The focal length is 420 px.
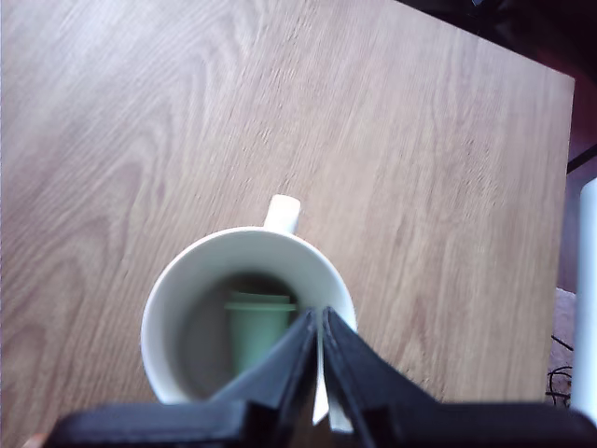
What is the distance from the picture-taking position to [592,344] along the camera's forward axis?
28.5 cm

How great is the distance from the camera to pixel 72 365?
0.215m

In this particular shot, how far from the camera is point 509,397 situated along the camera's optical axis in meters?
0.253

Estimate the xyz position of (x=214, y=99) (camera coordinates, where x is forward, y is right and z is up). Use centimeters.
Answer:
(28.5, -5.6, 8.4)

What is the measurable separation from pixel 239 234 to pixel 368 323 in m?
0.117

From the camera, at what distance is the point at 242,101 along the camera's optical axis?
11.38 inches

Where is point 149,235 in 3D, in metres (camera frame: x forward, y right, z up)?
(0.245, -0.086, -0.006)

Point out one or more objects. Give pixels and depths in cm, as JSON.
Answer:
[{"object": "white-lined mug", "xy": [168, 307], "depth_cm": 17.2}, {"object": "mint-green capsule", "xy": [257, 327], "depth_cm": 20.1}]

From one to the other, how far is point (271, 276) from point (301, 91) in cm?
15.1

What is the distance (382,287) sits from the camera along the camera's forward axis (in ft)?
0.861

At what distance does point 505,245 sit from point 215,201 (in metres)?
0.196

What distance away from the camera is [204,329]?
9.05 inches

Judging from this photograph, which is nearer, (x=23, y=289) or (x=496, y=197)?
(x=23, y=289)

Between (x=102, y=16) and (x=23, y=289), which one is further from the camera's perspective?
(x=102, y=16)

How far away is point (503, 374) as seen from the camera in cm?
25.7

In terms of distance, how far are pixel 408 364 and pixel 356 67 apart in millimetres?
213

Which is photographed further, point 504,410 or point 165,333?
point 165,333

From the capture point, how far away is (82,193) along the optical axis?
24.6 cm
